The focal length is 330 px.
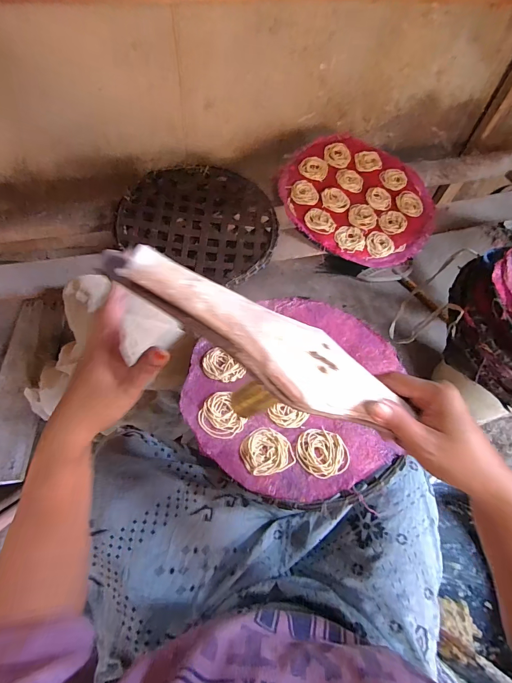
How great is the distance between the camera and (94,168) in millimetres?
943

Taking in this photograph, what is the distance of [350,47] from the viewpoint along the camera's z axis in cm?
81.9

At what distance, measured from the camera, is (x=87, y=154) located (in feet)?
2.989

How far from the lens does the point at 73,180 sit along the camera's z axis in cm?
95.6

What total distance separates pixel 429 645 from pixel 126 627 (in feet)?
1.301

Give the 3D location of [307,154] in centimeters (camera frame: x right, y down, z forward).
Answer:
(13.1, -48.1, 84.2)

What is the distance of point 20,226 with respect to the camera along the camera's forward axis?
0.706 m

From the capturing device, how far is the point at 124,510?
430 millimetres

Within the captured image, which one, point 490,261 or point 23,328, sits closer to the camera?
point 490,261

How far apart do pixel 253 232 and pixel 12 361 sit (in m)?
0.756

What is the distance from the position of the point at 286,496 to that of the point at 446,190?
4.386 feet

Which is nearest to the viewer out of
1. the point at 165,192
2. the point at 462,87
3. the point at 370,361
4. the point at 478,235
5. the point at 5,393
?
the point at 370,361

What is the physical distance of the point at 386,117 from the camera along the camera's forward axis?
3.296 feet

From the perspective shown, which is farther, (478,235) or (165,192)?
(478,235)

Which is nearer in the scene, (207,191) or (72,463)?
(72,463)

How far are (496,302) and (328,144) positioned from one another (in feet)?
1.866

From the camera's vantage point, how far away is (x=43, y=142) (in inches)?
34.26

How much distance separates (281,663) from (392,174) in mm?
973

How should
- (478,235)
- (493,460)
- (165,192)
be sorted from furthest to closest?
(478,235) → (165,192) → (493,460)

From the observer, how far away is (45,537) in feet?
0.932

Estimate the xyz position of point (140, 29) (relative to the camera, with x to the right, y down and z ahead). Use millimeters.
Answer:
(-251, -678, 713)

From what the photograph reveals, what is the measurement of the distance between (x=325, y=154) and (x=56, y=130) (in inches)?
27.67

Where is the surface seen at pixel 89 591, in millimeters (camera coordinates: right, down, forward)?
(-218, 327, 430)
